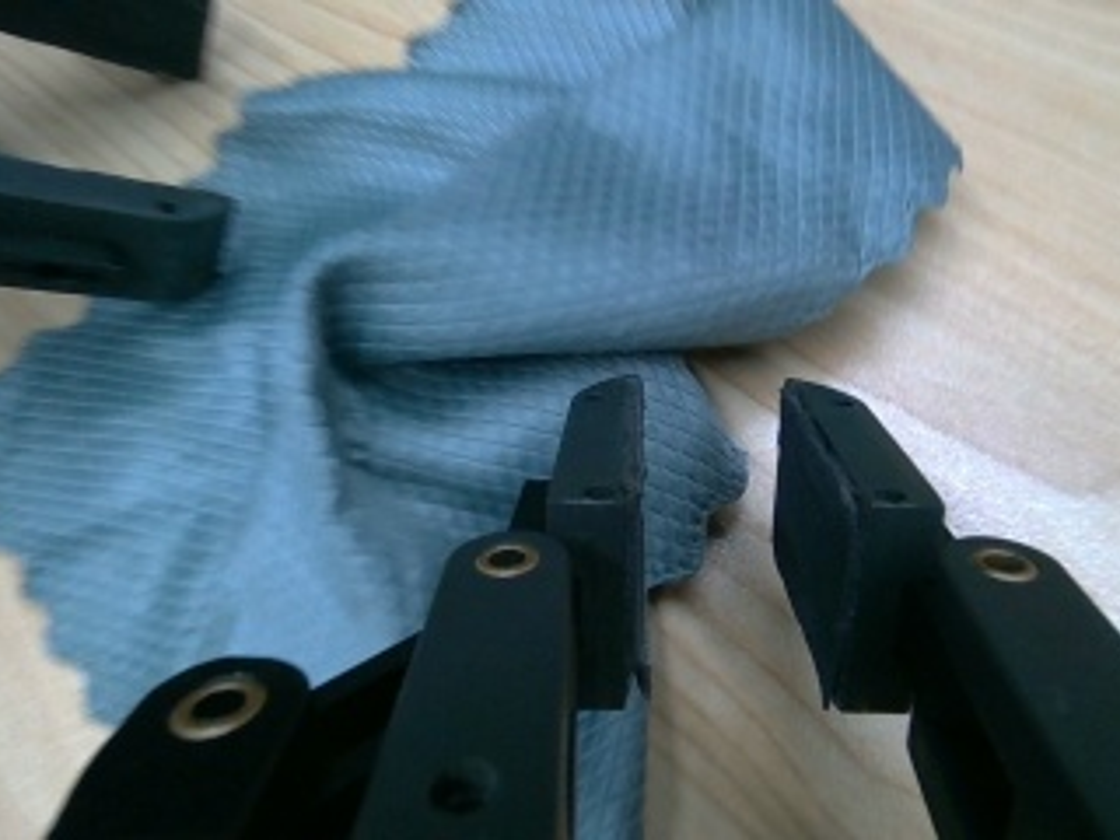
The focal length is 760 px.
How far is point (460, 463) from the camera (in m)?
0.115
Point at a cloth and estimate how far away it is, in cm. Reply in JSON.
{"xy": [484, 299], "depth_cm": 12.7}
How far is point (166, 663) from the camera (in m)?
0.121
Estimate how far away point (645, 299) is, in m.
0.125
